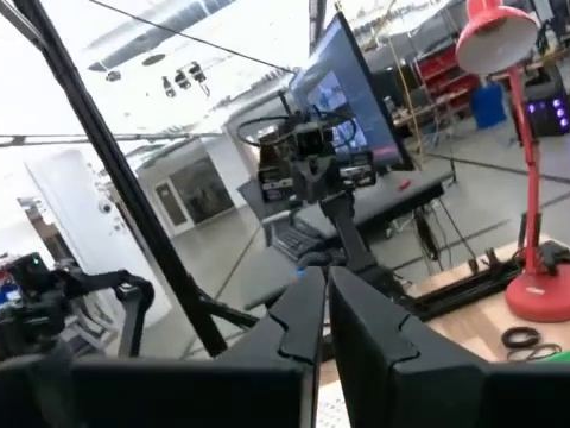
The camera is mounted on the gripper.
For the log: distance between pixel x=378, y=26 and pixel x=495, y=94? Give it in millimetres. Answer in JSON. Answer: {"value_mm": 2233}
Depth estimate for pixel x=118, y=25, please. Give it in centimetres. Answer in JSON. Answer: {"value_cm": 433.9}
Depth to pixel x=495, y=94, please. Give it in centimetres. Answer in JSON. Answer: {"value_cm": 595.8}
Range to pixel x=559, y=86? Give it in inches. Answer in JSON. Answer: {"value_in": 175.4}
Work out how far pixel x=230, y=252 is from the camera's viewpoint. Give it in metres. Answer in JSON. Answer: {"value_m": 4.683}
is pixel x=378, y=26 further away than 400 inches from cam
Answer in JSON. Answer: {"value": false}
